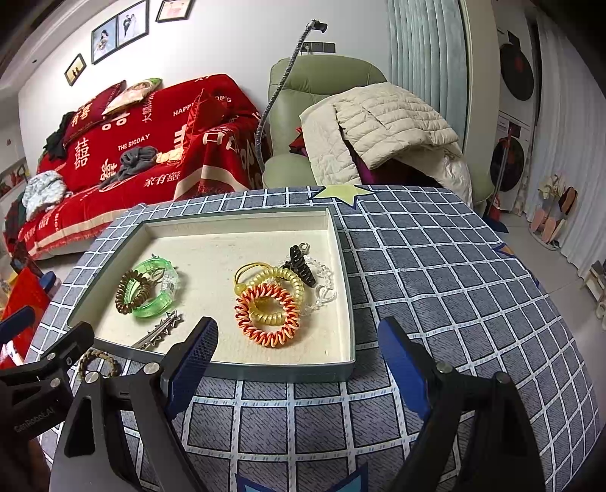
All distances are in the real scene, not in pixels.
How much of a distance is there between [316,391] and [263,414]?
0.139ft

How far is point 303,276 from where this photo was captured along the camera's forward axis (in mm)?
229

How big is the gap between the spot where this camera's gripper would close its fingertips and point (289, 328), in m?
0.055

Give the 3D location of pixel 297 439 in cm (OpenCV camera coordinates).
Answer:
(0.0, 12.3, 12.3)

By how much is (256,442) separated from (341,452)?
58 millimetres

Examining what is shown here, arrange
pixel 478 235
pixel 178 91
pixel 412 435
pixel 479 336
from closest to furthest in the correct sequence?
pixel 412 435
pixel 479 336
pixel 478 235
pixel 178 91

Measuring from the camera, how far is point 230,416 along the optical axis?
0.137 metres

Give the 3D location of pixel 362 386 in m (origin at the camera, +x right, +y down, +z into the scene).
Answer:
(0.049, 0.096, 0.151)

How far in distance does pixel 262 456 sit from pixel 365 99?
80.2cm

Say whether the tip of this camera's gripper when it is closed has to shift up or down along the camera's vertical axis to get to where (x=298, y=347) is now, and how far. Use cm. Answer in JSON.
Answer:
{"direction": "down", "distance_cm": 3.6}

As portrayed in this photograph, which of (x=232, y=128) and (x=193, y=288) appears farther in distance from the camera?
(x=232, y=128)

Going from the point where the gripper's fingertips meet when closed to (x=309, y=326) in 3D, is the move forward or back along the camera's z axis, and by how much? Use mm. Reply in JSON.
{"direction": "forward", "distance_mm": 67}

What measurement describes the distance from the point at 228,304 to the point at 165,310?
70 millimetres

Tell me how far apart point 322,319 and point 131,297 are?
8.13 inches

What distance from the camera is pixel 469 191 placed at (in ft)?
2.021

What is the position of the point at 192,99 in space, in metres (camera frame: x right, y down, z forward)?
(-0.690, -1.052, 1.159)

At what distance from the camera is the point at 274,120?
3.456ft

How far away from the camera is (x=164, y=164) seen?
3.565 ft

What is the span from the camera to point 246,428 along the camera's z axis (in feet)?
0.426

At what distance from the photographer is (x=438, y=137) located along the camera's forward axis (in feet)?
1.815

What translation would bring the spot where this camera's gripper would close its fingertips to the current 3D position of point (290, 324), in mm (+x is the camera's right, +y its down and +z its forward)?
(-6, 16, 52)

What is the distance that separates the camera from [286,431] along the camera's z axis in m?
0.128

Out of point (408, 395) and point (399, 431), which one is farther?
point (399, 431)

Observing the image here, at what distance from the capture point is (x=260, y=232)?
0.314 m

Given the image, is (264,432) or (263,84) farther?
(263,84)

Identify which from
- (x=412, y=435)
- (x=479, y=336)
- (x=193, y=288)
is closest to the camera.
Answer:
(x=412, y=435)

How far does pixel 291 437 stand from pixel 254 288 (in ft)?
0.410
